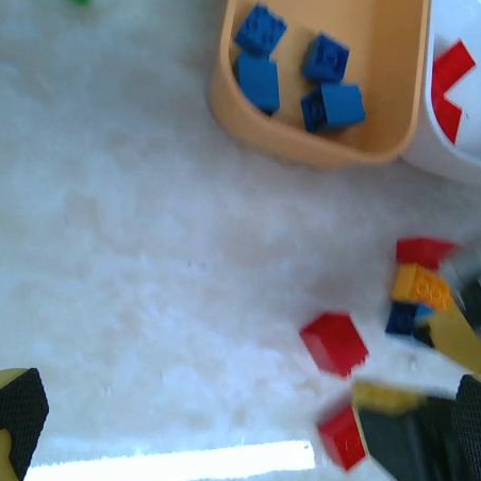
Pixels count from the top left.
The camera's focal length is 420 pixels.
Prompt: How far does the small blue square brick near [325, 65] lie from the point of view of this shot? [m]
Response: 0.349 m.

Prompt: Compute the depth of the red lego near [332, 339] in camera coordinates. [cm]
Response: 31.4 cm.

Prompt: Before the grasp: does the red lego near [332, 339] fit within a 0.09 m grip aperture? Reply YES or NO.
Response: YES.

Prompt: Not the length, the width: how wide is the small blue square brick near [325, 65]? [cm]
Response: 3.7 cm.

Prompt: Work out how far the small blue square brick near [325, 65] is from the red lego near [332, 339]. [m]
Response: 0.224 m.

